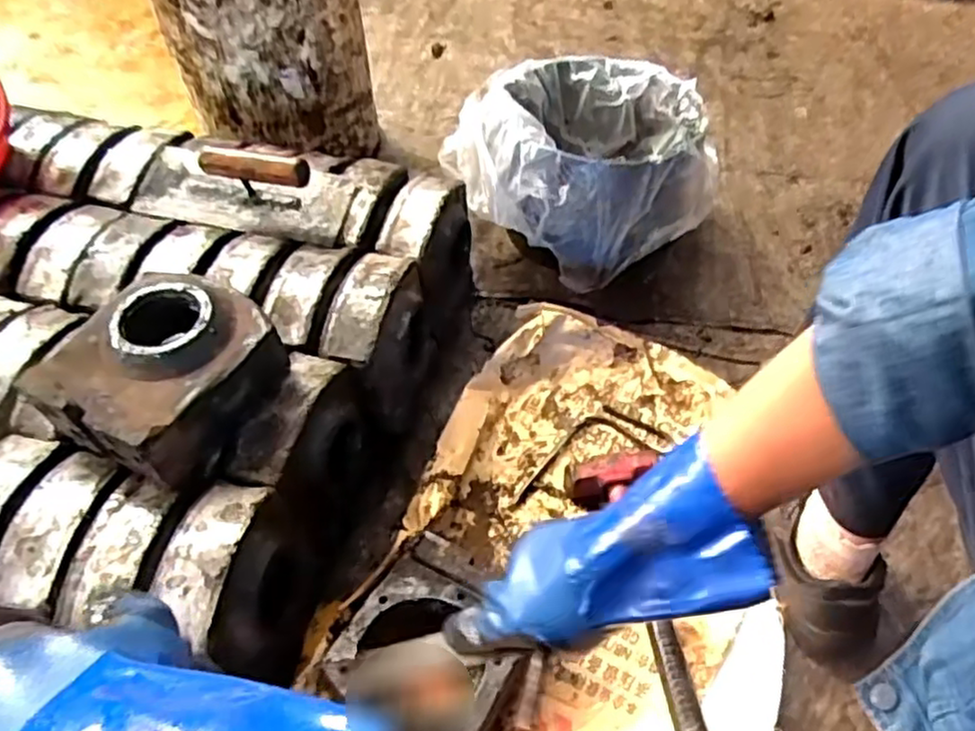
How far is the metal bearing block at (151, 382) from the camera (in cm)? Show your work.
Endpoints: (87, 450), (243, 295)
Real size ~ 21.1 cm
Size in the image = sqrt((243 - 87)**2 + (450 - 295)**2) = 220 px
Focal length ~ 710 px
Depth = focal length * real size / size in the image = 710 * 21.1 / 220 = 68.1 cm
